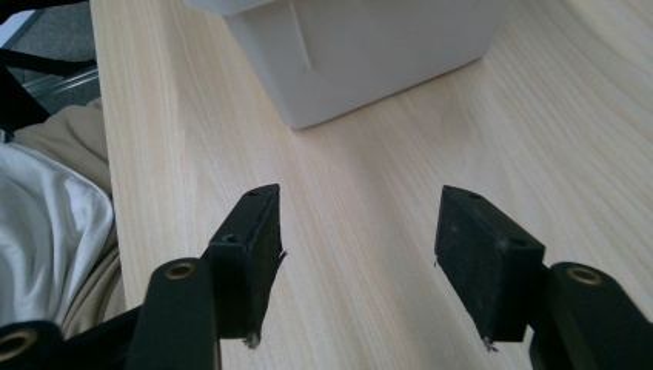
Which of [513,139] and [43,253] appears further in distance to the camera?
[43,253]

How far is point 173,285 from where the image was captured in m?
0.063

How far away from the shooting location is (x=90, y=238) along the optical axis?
1.059ft

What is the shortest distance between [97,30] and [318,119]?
0.249 m

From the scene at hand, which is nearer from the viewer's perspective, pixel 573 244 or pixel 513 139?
pixel 573 244

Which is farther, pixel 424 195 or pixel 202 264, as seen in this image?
pixel 424 195

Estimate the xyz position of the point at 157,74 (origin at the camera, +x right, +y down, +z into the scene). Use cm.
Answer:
(-14.4, -9.4, 28.5)

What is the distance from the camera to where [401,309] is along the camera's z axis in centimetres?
19.2

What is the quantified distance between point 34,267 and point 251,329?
32.4 centimetres

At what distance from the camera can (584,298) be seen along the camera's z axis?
0.060m

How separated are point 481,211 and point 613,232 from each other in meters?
0.167

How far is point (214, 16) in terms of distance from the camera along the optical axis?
0.298 meters

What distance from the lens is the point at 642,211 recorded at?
191 millimetres

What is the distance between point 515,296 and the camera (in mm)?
71

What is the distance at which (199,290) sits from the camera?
62mm

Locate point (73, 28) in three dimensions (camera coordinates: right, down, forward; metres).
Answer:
(-0.933, -0.576, 1.226)

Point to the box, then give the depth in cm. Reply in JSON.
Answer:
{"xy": [370, 53], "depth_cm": 19.0}

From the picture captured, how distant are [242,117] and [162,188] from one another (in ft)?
0.258
